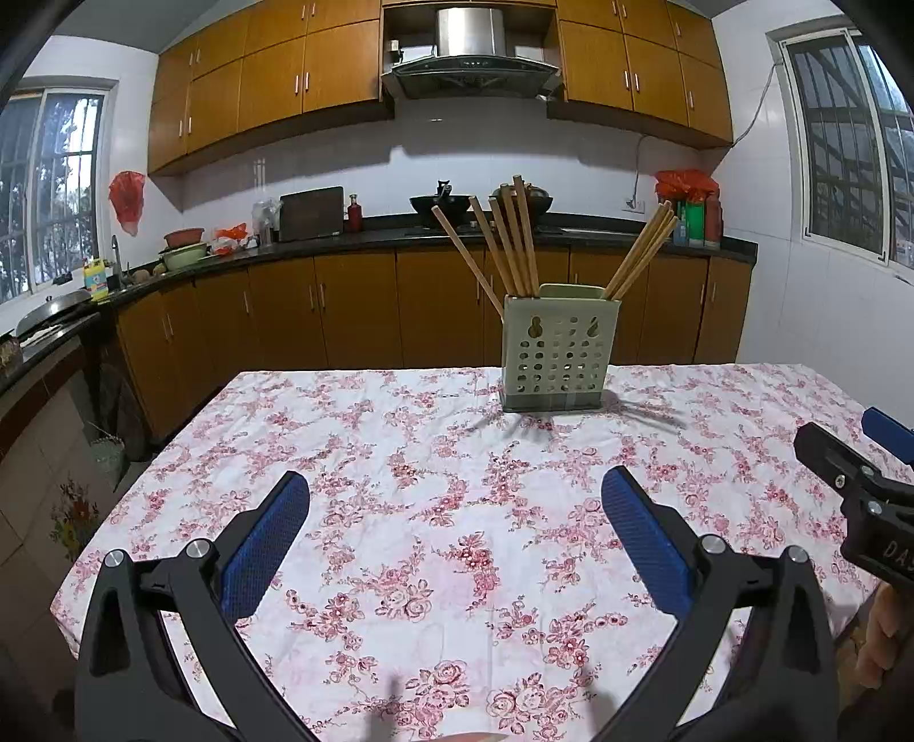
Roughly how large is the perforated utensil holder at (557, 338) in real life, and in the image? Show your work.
Real span: about 15.5 cm
Edge pixels: (559, 410), (562, 284)
Span in the image = sqrt((562 - 559)^2 + (410 - 284)^2) = 126 px
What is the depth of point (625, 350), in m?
1.61
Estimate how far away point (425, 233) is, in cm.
149.7
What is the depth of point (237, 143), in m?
1.46
